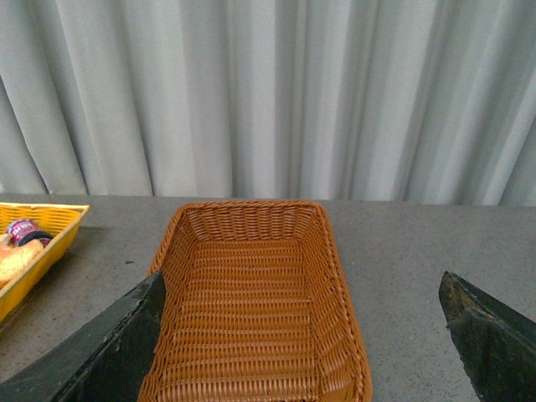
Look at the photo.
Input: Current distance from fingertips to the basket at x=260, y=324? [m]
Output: approx 0.335 m
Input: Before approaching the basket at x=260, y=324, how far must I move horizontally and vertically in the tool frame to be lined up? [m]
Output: 0.019 m left; 0.264 m down
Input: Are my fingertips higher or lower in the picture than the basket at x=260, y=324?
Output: higher
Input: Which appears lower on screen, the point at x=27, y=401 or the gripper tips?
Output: the point at x=27, y=401
